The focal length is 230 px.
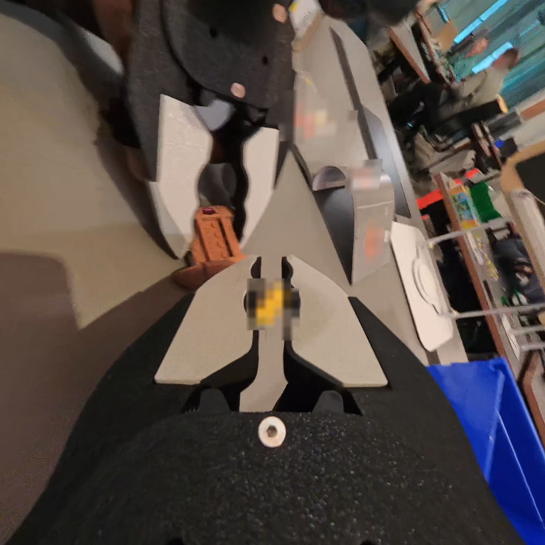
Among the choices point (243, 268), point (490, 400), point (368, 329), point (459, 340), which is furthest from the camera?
point (459, 340)

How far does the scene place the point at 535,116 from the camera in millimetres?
4577

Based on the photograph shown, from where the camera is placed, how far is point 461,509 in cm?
4.0

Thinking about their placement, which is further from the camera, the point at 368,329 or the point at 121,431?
the point at 368,329

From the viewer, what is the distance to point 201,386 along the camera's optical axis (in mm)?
63

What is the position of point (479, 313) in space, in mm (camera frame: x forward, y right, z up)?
(397, 358, -71)

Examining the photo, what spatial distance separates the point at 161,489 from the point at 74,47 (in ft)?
0.871

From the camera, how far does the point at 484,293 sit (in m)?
1.257

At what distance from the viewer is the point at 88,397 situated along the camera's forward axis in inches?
4.79

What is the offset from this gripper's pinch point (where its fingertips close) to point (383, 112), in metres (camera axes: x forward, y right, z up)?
(0.425, 0.277, 0.391)

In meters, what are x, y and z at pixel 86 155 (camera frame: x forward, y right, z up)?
(0.151, -0.123, 0.078)

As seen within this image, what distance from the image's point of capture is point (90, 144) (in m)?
0.155

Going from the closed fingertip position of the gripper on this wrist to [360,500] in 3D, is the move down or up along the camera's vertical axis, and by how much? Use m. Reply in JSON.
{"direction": "down", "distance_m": 0.050}

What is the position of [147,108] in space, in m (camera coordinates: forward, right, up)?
(0.106, -0.058, 0.076)

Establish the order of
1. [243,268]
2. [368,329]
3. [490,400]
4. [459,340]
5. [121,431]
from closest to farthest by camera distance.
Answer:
1. [121,431]
2. [368,329]
3. [243,268]
4. [490,400]
5. [459,340]

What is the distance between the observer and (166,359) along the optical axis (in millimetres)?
69

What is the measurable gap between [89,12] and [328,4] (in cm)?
14.7

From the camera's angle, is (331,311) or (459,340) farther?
(459,340)

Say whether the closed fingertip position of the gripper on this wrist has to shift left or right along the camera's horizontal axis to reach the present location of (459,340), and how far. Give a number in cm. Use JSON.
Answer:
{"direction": "right", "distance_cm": 39.0}

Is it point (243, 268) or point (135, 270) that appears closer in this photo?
point (243, 268)

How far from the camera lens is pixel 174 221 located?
0.454ft

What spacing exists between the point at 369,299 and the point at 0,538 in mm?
335

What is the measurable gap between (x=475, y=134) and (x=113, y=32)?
4363 mm

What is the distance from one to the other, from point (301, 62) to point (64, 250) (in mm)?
441

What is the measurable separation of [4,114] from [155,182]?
0.330 ft

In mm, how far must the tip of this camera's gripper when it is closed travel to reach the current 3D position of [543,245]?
439

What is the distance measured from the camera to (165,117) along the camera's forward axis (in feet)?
0.366
